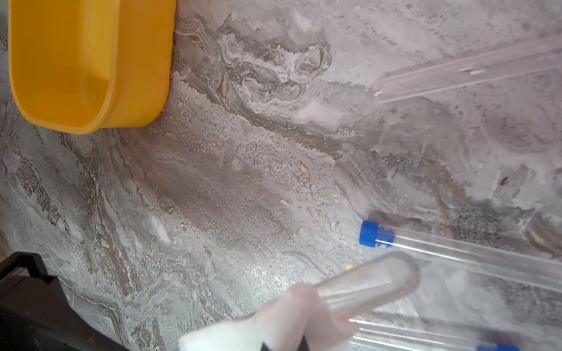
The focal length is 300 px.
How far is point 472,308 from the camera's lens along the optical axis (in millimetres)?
181

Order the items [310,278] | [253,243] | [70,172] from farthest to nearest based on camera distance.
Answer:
[70,172] → [253,243] → [310,278]

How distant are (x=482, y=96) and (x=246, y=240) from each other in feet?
0.63

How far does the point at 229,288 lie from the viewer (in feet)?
0.87

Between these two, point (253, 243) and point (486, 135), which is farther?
point (253, 243)

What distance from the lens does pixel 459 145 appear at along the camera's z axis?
18.0 centimetres

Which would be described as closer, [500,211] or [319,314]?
[319,314]

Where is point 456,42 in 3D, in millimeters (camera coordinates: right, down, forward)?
(104, -73, 178)

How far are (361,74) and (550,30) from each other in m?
0.10

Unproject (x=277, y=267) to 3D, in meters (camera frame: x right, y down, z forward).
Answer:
(-0.003, 0.070, 0.242)

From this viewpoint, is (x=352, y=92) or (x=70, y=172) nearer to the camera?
(x=352, y=92)

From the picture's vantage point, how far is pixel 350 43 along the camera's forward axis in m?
0.21

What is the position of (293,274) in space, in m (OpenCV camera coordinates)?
(0.010, 0.074, 0.235)

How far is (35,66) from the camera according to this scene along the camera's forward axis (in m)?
0.30

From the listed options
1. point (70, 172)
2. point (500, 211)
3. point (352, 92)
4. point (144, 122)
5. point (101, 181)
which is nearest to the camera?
point (500, 211)

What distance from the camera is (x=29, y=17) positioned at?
0.30 m

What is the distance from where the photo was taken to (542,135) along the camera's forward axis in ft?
0.53

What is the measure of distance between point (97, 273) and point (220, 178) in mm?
223

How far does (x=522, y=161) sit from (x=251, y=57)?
0.637 feet

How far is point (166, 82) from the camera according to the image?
0.28 metres

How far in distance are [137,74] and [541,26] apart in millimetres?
268

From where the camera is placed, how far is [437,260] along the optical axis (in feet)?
0.62

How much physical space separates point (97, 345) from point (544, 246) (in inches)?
9.65
